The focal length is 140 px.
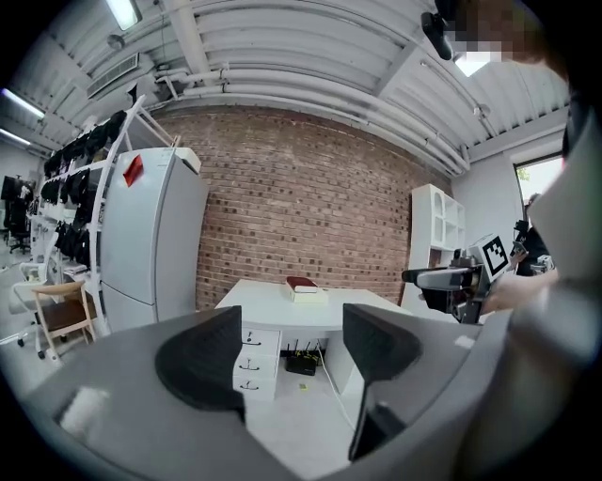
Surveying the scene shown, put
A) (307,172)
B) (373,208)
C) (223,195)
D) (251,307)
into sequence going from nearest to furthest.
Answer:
1. (251,307)
2. (223,195)
3. (307,172)
4. (373,208)

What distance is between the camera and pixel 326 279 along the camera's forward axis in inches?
50.92

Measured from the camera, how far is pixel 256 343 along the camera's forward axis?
2.124ft

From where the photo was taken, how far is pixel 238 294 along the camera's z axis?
828mm

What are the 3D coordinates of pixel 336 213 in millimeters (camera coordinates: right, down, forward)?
(357, -236, 1322)

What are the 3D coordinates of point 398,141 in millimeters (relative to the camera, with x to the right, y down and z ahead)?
(1328, -1299, 1443)

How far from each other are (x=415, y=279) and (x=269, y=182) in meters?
1.267

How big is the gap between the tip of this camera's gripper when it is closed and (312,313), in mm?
740

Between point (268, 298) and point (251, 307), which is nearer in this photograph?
point (251, 307)

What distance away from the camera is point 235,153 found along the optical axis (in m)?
1.172

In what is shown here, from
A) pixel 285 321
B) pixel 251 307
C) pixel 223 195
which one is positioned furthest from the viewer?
pixel 223 195

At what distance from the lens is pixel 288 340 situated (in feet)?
3.694

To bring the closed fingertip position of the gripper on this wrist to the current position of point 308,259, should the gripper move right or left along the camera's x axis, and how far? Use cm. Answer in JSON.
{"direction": "right", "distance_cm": 7.3}

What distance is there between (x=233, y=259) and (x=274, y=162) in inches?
37.81

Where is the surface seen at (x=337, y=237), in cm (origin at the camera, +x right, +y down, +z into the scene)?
(36.3, -0.9, 131.8)

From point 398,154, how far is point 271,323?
2.312 metres

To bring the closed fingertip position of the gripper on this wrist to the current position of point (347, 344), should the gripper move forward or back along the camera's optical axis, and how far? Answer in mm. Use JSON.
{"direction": "back", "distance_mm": 33}

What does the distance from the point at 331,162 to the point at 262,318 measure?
1.459 meters

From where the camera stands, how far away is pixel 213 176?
3.720 ft

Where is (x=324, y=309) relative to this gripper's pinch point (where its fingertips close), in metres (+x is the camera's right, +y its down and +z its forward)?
(0.146, 0.388, 0.700)

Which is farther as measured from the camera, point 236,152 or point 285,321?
point 236,152

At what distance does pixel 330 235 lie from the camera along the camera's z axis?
4.289ft

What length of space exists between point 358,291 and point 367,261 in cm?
32.5

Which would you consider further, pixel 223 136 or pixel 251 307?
pixel 223 136

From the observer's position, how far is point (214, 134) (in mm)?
1137

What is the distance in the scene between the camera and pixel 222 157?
3.772ft

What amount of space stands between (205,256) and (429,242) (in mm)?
2196
